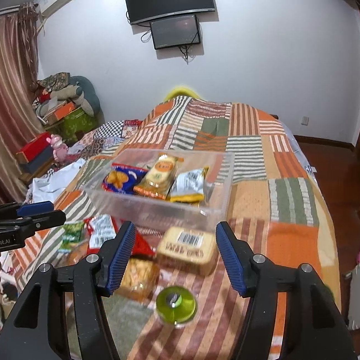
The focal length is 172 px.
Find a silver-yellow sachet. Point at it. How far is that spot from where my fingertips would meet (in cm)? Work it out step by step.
Where the fingertips would meet: at (175, 231), depth ≈ 12.9 cm
Silver-yellow sachet: at (189, 184), depth ≈ 26.9 cm
Forward = object depth - fingertip depth = 26.9 - 12.9 = 14.0 cm
Right of the fingertips ≈ 2.2 cm
Down from the fingertips ≈ -3.5 cm
Total distance = √(forward² + right² + down²) = √(14.0² + 2.2² + (-3.5)²) = 14.6 cm
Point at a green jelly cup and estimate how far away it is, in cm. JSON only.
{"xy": [175, 304], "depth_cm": 14.4}
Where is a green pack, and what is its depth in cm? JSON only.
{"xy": [71, 236], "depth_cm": 26.9}
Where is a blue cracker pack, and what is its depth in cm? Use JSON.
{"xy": [121, 177], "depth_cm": 28.8}
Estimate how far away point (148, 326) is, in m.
0.149
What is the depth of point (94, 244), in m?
0.196
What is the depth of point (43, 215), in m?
0.143
